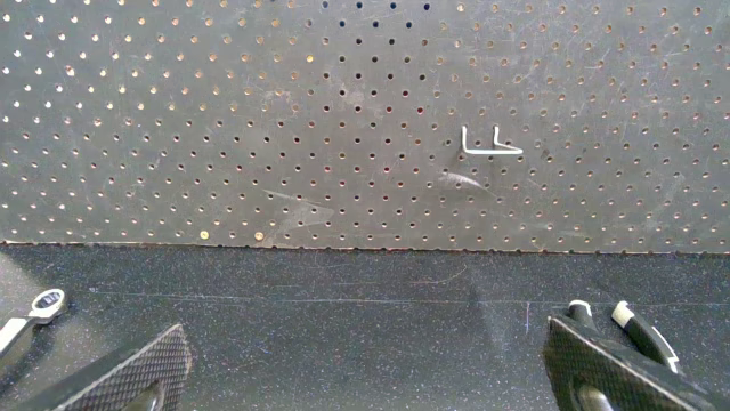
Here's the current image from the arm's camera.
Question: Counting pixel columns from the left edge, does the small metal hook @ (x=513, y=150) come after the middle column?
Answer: yes

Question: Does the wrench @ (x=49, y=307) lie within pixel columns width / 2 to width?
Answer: no

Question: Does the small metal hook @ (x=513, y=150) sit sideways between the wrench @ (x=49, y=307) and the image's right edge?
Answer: yes

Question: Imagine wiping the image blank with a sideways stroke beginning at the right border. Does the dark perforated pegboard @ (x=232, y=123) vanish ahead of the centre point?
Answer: no

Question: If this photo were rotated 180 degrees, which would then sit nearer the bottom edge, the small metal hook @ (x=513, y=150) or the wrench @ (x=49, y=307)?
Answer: the small metal hook

